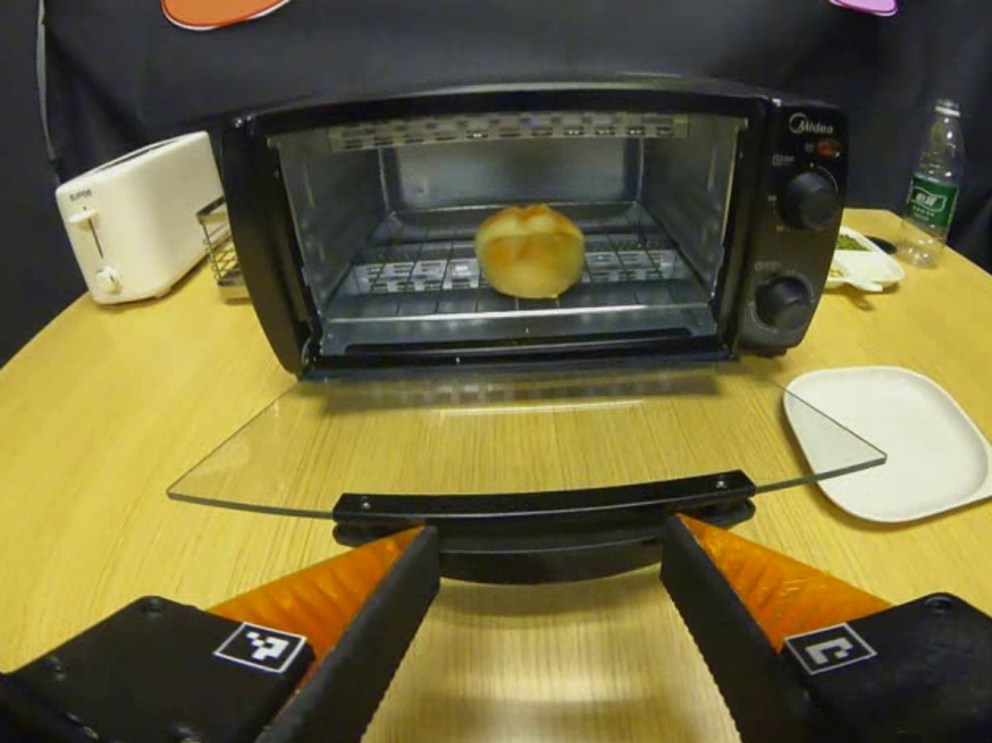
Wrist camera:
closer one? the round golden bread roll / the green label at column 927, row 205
the round golden bread roll

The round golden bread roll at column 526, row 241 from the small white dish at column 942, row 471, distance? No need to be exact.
0.28 m

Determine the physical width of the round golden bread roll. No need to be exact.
0.06 m

